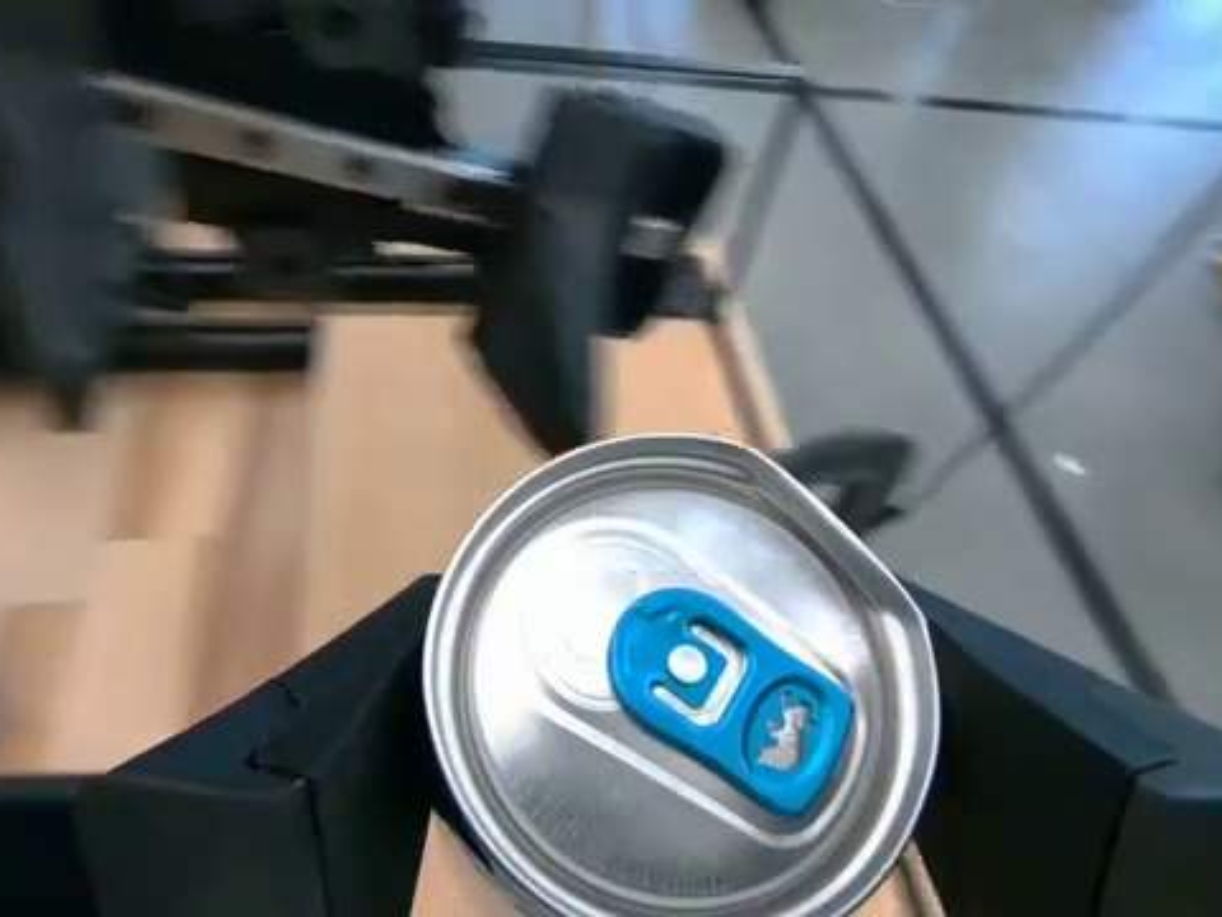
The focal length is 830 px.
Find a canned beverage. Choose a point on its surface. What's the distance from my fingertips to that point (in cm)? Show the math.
Where the fingertips would meet: at (669, 603), depth ≈ 10.9 cm
Canned beverage: at (683, 711), depth ≈ 8.2 cm
Ahead = object depth - fingertip depth = 8.2 - 10.9 = -2.7 cm
Right of the fingertips ≈ -0.1 cm
Down from the fingertips ≈ 0.6 cm
Distance = sqrt(ahead^2 + right^2 + down^2) = sqrt((-2.7)^2 + (-0.1)^2 + 0.6^2) = 2.8 cm
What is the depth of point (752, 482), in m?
0.094
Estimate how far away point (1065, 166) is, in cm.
253.1
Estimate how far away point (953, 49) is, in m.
2.954
